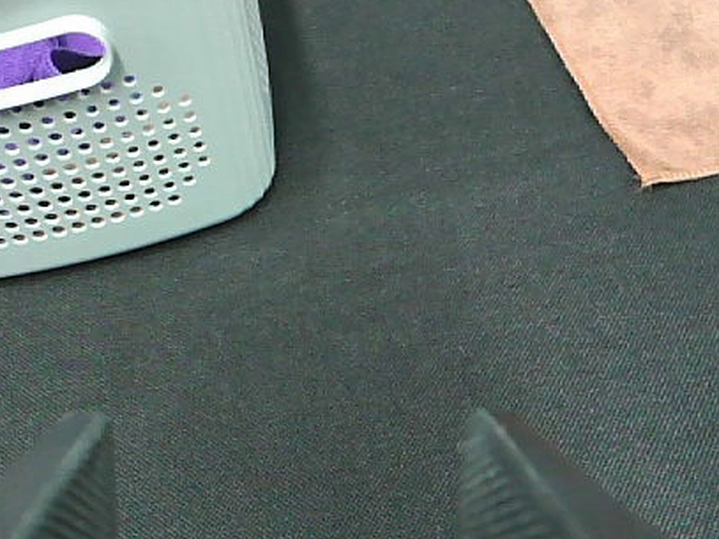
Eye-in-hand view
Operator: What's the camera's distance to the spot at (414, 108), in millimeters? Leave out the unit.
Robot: 515
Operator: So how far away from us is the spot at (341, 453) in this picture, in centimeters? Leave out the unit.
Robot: 38.8
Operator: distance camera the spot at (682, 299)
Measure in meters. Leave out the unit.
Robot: 0.423
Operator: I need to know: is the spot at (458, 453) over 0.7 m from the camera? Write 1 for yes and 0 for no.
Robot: 0
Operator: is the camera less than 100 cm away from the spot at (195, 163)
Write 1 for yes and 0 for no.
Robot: 1
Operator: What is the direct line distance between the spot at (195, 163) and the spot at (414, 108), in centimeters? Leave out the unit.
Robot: 15.2
